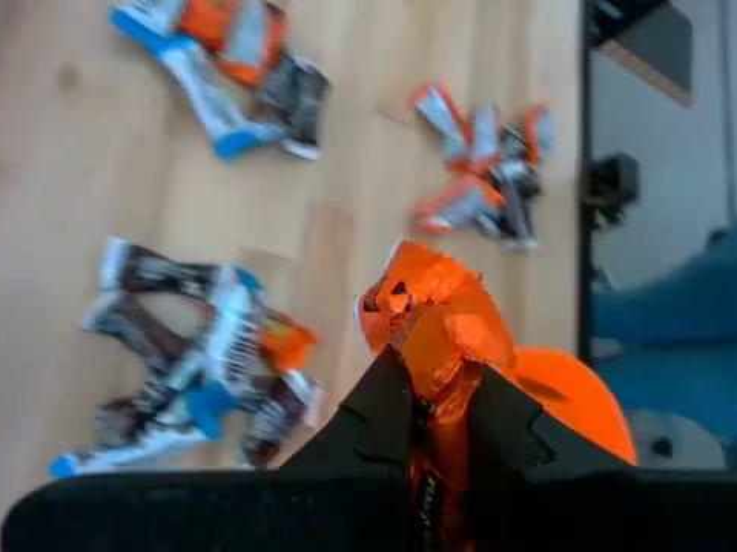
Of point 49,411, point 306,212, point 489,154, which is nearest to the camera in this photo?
point 49,411

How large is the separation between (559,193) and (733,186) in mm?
2271

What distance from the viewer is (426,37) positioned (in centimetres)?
46.3

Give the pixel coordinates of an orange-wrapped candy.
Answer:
(427, 315)

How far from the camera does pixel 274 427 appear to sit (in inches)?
12.50

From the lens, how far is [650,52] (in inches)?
80.85

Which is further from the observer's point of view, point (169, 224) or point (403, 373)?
point (169, 224)

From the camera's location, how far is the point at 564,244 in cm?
48.4

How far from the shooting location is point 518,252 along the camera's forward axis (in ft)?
1.502

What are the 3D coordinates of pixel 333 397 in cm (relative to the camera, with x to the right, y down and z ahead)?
(-2.5, 8.9, 36.1)

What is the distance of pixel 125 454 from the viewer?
28.1 cm

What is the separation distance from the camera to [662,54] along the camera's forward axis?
208.9 cm

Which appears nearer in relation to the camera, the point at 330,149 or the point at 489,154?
the point at 330,149

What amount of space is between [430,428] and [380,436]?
19 millimetres

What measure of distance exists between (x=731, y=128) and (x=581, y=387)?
263.8 centimetres

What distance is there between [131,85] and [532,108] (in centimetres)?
35.6

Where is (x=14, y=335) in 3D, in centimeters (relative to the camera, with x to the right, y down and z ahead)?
(-20.4, 3.4, 29.0)

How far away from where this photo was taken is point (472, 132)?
0.444 meters
